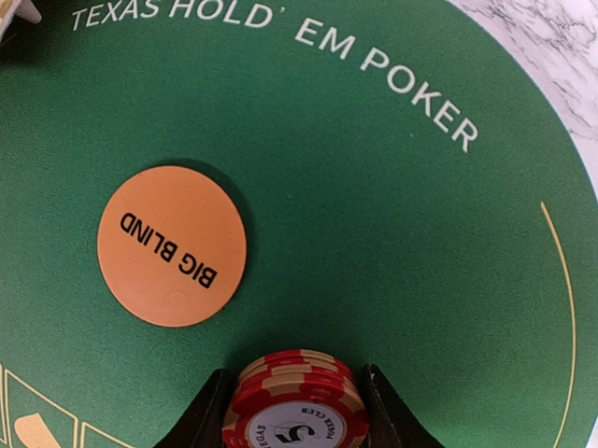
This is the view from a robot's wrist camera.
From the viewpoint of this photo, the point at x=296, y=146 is 9.6 cm away.
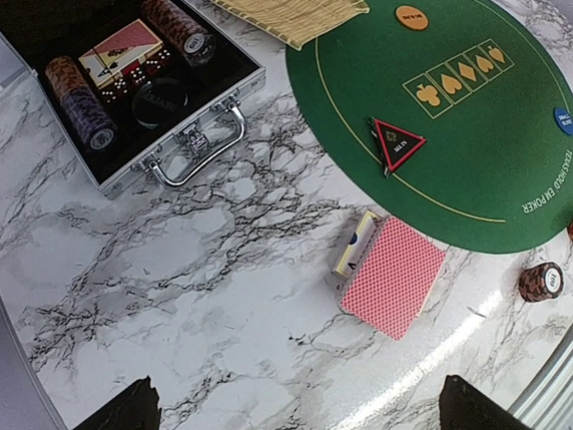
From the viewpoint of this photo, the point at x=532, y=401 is 27.7 cm away.
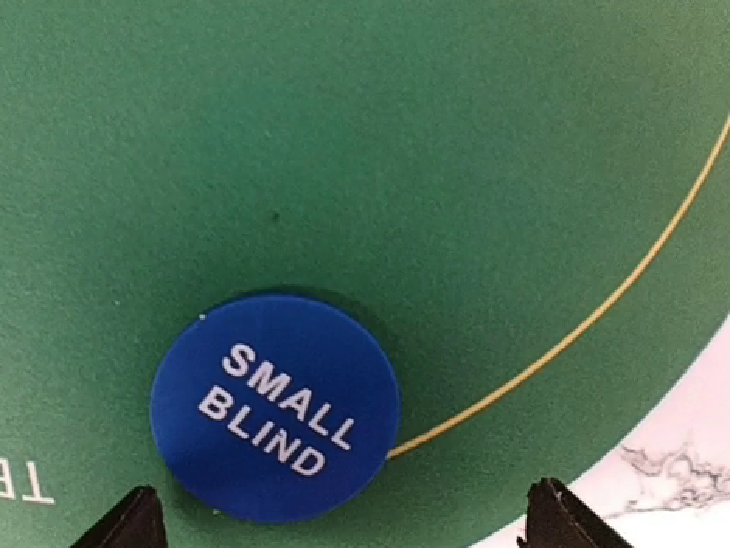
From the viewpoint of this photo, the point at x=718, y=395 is 13.4 cm away.
